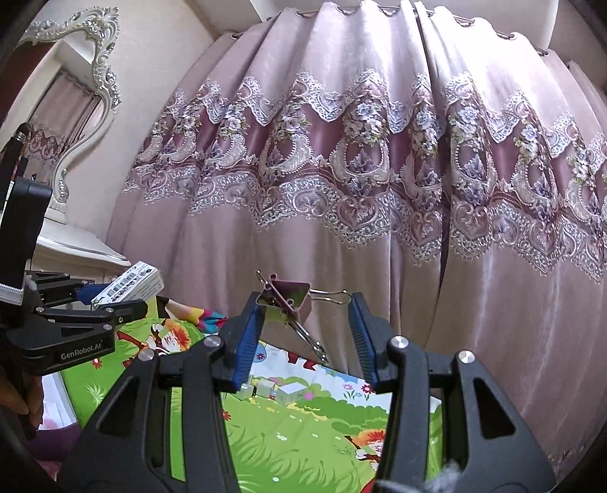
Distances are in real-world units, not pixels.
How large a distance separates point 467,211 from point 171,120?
1.281m

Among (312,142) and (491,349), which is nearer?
(491,349)

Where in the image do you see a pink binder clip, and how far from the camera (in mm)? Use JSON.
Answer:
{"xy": [290, 294], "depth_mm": 128}

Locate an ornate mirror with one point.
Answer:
[95, 76]

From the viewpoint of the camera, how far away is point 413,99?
627mm

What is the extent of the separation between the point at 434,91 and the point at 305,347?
1.002 metres

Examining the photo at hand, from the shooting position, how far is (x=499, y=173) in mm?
522

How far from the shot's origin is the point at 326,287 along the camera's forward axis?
0.676 metres

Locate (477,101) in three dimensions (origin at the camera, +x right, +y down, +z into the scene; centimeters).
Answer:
(56.3, -44.9, 51.7)

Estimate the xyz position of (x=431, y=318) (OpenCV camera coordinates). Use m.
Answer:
(0.343, 0.225, 0.551)

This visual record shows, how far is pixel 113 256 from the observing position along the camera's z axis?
0.540 m

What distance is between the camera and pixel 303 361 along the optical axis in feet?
2.216

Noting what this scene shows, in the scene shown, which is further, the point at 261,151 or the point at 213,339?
the point at 261,151

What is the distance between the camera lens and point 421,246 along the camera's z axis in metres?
0.579

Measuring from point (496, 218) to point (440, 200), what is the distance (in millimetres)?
199

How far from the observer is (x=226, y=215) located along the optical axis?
812 millimetres

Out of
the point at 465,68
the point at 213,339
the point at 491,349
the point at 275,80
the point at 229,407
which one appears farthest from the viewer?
the point at 275,80

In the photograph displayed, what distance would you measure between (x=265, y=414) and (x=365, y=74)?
41.93 inches

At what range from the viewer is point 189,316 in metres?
0.634
